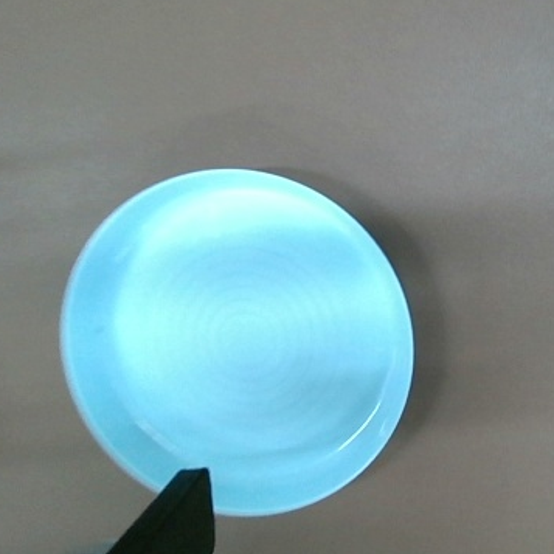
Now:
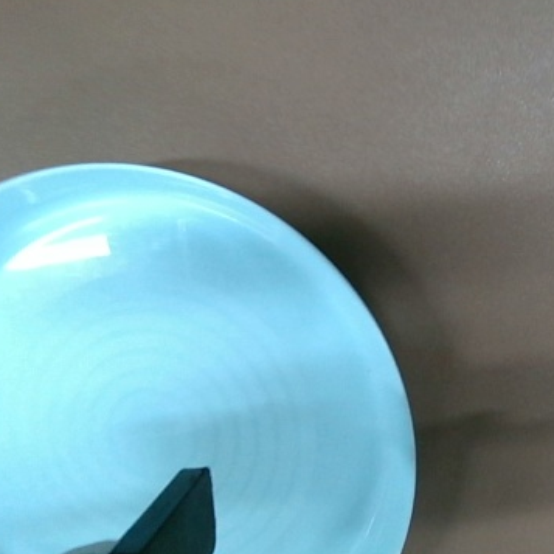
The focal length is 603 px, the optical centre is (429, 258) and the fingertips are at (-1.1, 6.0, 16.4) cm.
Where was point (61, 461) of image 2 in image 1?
[187, 359]
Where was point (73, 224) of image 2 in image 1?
[207, 207]
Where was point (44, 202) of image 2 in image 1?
[190, 193]
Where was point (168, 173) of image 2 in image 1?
[274, 177]
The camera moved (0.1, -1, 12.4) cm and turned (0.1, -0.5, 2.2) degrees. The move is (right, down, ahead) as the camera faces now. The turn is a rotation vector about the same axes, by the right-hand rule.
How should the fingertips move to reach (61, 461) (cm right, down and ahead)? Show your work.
In image 1: (187, 359)
Lens distortion: small
With the camera's turn undone = (187, 359) rotated by (-0.1, 0.5, -2.2) degrees = (197, 369)
Disparity in x = 197 - 61 = 136 px
Pixels from centre = 197 - 429 = -232 px
Depth = (focal length · move right - pixels from centre · move ahead) / disparity = (603 · 0.1 - (-232) · 12.4) / 136 = (60.3 - (-2876.8)) / 136 = 2937.1 / 136 = 21.6 cm
Right of the camera ≈ -13.4 cm
Down from the camera ≈ 7.4 cm
From the fingertips = (right, down, depth) - fingertips = (-13.4, 7.4, 21.6) - (-1.1, 6.0, 16.4) = (-12.3, 1.4, 5.2) cm
If I closed now, would that point be between the fingertips? no
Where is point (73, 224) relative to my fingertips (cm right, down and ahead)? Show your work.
In image 1: (207, 207)
Lens distortion: small
With the camera's turn undone = (207, 207) rotated by (-0.1, 0.5, -2.2) degrees = (211, 217)
Disparity in x = 211 - 73 = 138 px
Pixels from centre = 211 - 429 = -218 px
Depth = (focal length · move right - pixels from centre · move ahead) / disparity = (603 · 0.1 - (-218) · 12.4) / 138 = (60.3 - (-2703.2)) / 138 = 2763.5 / 138 = 20.0 cm
Right of the camera = (x - centre x) · depth / focal length = (73 - 429) · 20.0 / 603 = -11.8 cm
Down from the camera = (y - centre y) · depth / focal length = (224 - 258) · 20.0 / 603 = -1.1 cm
From the fingertips = (right, down, depth) - fingertips = (-11.8, -1.1, 20.0) - (-1.1, 6.0, 16.4) = (-10.7, -7.1, 3.6) cm
If I closed now, would that point be between the fingertips? no
